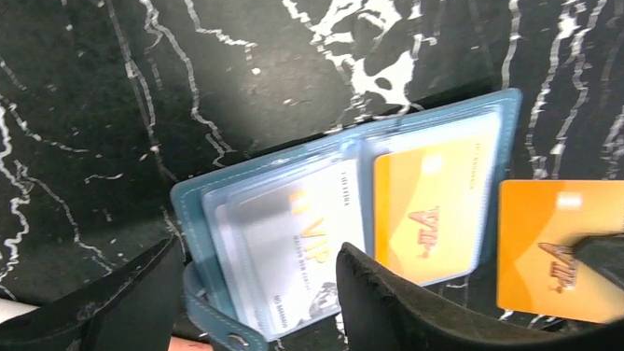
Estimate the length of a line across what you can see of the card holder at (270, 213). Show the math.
True span ~ 16.5 cm
Edges: (189, 280), (499, 181)
Span in the image = sqrt((499 - 189)**2 + (280 - 181)**2) = 325 px
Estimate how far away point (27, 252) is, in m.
0.159
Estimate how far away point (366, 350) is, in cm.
10.7
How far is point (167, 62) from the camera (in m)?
0.138
